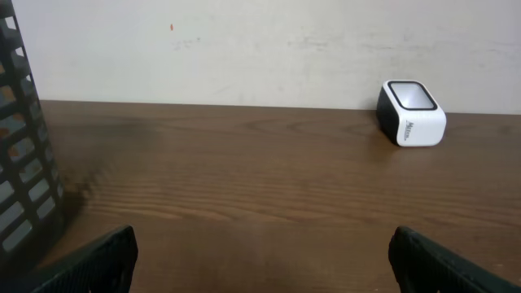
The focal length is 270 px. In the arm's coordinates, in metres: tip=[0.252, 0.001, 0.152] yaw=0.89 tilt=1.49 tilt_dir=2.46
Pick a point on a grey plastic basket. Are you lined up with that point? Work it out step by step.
Grey plastic basket: pixel (24, 163)
Where the gripper would land if lowered straight down: below the image
Gap right in the image: about -0.222 m
Gap up in the image: about 0.138 m
Image right, in the arm's axes = (cos(yaw), sin(yaw)) = (cos(0.89), sin(0.89)) = (0.629, 0.777)
Image up, in the arm's axes = (-sin(yaw), cos(yaw)) = (-0.777, 0.629)
Move = gap right * image right + gap up * image up = -0.222 * (0.629, 0.777) + 0.138 * (-0.777, 0.629) = (-0.247, -0.086) m
Target = tip + move = (0.252, 0.001) + (-0.247, -0.086) = (0.005, -0.085) m
Distance to move = sqrt((-0.247)^2 + (-0.086)^2) = 0.262 m
Lined up (within 0.02 m)? 0.262 >= 0.02, so no
